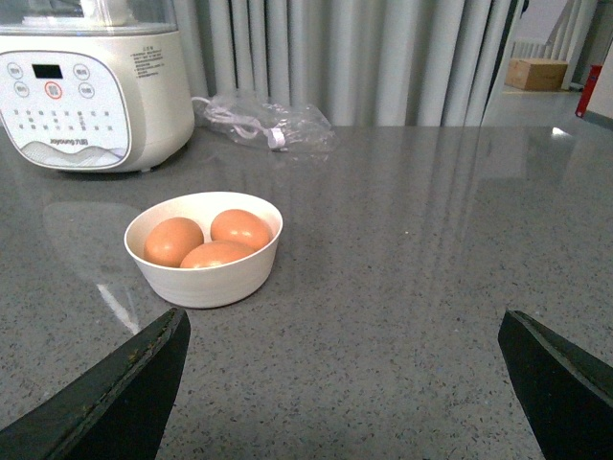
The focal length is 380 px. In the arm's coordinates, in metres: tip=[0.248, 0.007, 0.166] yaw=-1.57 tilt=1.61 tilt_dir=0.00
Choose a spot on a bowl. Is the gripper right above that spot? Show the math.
Bowl: at (206, 278)
Where the gripper would land: below the image
Error right in the image ~ -0.075 m
Error up in the image ~ 0.127 m
Image right, in the arm's axes = (cos(yaw), sin(yaw)) = (cos(-1.57), sin(-1.57)) = (0.001, -1.000)
Image up, in the arm's axes = (-sin(yaw), cos(yaw)) = (1.000, 0.001)
Move = error right * image right + error up * image up = -0.075 * (0.001, -1.000) + 0.127 * (1.000, 0.001) = (0.127, 0.075) m
New position = tip + move = (0.248, 0.007) + (0.127, 0.075) = (0.375, 0.082) m
Length of the move = sqrt(0.127**2 + 0.075**2) = 0.147 m
Lined up (within 0.02 m)? 0.147 >= 0.02, so no
